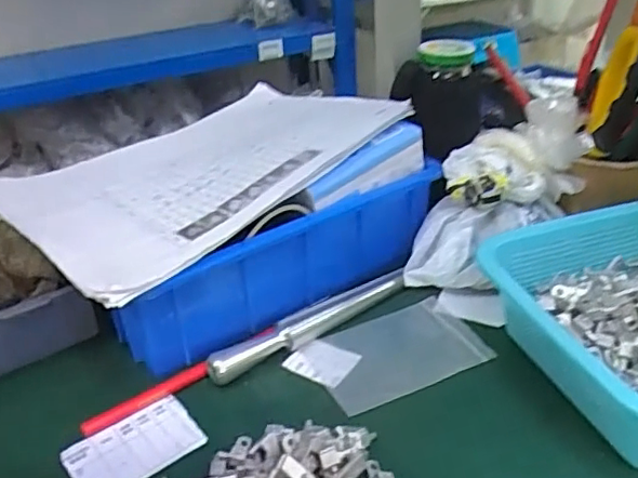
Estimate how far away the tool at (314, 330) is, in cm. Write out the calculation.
Edge pixels: (208, 375), (403, 286)
Actual size across the line of sight: about 16.1 cm
Size in pixels = sqrt((403 - 208)^2 + (375 - 286)^2) = 214 px
Focal length: about 630 px
Depth = focal length * actual size / size in pixels = 630 * 16.1 / 214 = 47.4 cm
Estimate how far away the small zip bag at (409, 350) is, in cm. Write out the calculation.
Edge pixels: (328, 392), (478, 335)
Actual size across the line of sight: about 11.6 cm
Size in pixels = sqrt((478 - 328)^2 + (392 - 335)^2) = 160 px
Depth = focal length * actual size / size in pixels = 630 * 11.6 / 160 = 45.7 cm
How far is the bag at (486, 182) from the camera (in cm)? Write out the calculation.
Edge pixels: (578, 109), (405, 285)
Actual size across the line of sight: about 20.0 cm
Size in pixels = sqrt((578 - 405)^2 + (285 - 109)^2) = 247 px
Depth = focal length * actual size / size in pixels = 630 * 20.0 / 247 = 51.0 cm
